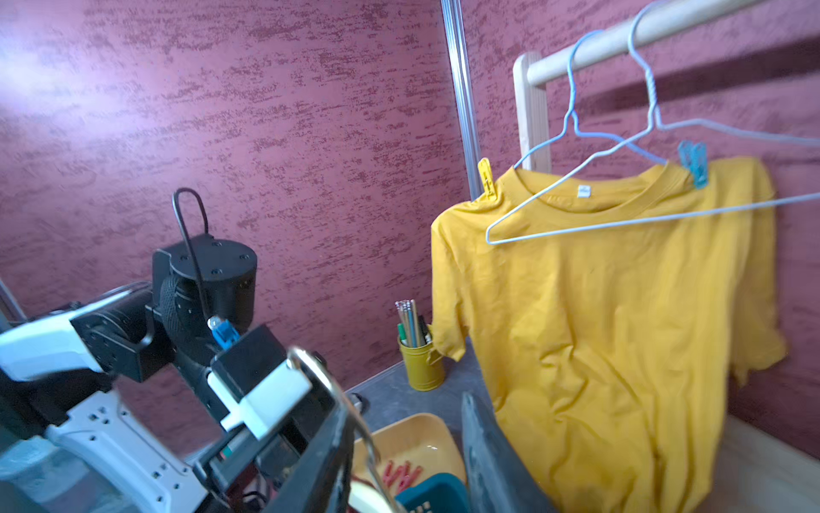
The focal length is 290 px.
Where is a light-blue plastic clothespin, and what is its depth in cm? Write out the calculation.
Pixel: (695, 161)
Edges: (691, 142), (696, 188)
Apparent size = √((696 - 691)² + (188 - 142)²) = 46 px
Real size ≈ 5.3 cm
Depth = focal length × real size / apparent size = 290 × 5.3 / 46 = 33.4 cm
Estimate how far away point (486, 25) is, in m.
0.66
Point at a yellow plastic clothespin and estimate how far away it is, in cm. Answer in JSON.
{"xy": [486, 177], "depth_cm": 40.2}
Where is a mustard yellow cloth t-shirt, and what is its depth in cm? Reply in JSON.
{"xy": [599, 311], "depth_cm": 42.7}
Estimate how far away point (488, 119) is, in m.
0.74
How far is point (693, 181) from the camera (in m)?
0.35
